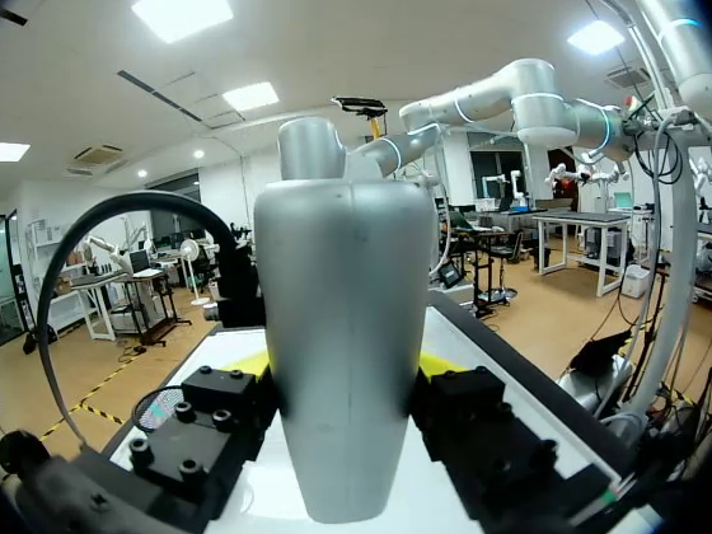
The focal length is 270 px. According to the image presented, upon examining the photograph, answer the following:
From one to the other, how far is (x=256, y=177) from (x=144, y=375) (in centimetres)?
431.7

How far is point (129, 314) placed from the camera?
7.302ft

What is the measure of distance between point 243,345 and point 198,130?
3.983 meters

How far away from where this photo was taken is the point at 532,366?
34.8cm

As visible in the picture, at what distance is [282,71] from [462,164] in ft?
13.675

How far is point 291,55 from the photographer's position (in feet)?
6.421

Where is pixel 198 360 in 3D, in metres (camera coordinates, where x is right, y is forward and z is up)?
(-0.340, 0.490, -0.209)

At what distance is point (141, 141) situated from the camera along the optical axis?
2.716 m

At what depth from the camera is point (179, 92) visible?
1964 millimetres

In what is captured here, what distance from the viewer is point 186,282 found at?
4495 millimetres

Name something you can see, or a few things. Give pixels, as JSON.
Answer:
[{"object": "probe", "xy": [343, 340]}]

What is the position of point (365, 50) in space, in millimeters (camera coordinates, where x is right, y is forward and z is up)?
(119, 2056, 2175)

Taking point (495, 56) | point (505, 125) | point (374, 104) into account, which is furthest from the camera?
point (505, 125)

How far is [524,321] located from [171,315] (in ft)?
12.842

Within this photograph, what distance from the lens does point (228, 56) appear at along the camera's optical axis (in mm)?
1678

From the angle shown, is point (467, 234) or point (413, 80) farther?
point (413, 80)

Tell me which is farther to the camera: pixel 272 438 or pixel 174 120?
pixel 174 120

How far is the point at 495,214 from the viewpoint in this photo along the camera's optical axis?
3894mm
